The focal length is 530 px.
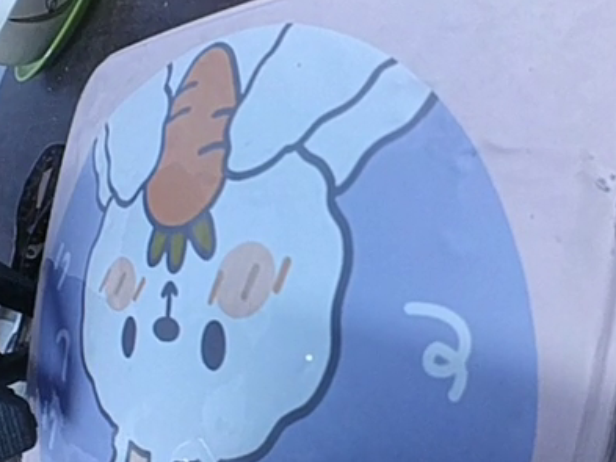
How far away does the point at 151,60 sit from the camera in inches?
5.75

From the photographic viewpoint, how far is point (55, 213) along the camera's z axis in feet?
0.56

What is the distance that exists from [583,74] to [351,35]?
0.04 m

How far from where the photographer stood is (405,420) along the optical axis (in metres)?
0.07

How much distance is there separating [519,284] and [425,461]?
0.03 meters

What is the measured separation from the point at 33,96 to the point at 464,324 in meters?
0.50

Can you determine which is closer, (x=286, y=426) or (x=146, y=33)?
(x=286, y=426)

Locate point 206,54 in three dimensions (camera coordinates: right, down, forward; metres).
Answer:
(-0.026, -0.044, 0.127)

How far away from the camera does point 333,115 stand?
0.312 ft

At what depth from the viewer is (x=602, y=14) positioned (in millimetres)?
69

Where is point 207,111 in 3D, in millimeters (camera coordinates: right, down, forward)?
(-23, -27, 119)

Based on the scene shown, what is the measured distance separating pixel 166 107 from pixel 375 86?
63mm

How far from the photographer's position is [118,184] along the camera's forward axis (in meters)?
0.14

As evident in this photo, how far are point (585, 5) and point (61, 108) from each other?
399 millimetres

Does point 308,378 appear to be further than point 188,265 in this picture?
No

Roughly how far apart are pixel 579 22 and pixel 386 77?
1.35 inches

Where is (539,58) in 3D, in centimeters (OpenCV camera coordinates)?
(3.5, -2.7, 7.4)

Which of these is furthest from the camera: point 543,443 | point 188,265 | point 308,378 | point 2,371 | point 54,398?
point 2,371

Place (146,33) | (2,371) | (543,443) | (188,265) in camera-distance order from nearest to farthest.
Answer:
(543,443) < (188,265) < (2,371) < (146,33)

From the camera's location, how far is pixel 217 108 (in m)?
0.12

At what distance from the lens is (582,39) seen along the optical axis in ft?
0.23

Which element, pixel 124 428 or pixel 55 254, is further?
pixel 55 254

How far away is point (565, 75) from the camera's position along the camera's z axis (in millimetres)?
71
